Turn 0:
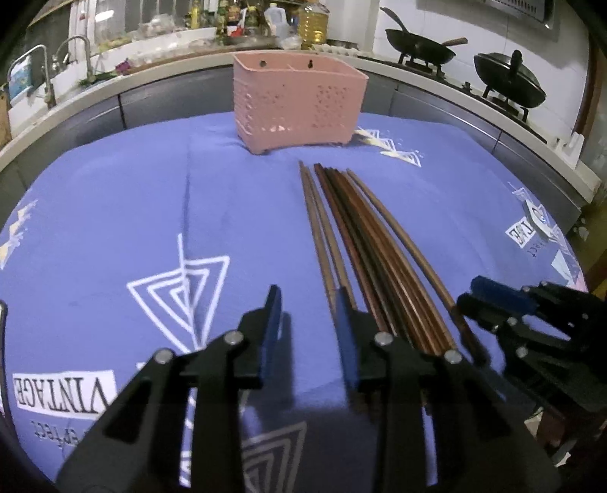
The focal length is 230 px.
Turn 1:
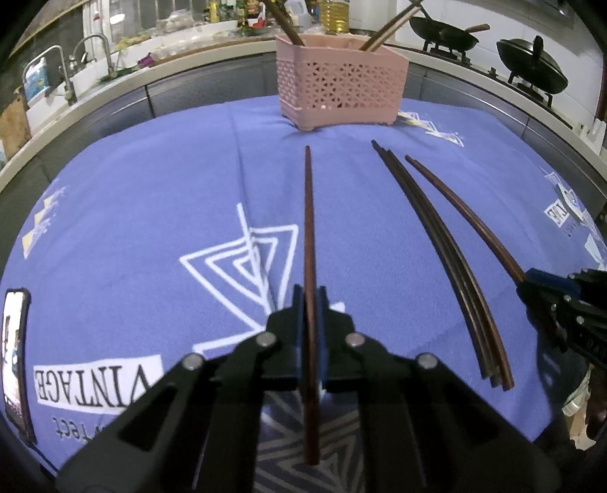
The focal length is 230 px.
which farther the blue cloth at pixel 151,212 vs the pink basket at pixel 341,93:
the pink basket
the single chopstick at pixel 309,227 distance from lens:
15.8 cm
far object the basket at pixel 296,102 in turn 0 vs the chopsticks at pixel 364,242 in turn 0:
the basket
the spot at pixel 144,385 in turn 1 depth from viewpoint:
8.6 cm
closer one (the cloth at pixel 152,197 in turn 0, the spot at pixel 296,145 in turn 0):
the cloth at pixel 152,197 in turn 0
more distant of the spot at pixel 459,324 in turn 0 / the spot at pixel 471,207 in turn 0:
the spot at pixel 471,207 in turn 0
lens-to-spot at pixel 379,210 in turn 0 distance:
21.9 cm
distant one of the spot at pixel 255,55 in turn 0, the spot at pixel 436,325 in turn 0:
the spot at pixel 255,55 in turn 0
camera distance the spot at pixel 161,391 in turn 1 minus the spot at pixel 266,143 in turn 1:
-18.4 cm
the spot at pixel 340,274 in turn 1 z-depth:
14.0 cm
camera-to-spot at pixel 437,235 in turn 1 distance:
15.7 cm
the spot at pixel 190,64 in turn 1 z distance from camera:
45.4 cm
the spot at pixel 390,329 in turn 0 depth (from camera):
14.2 cm
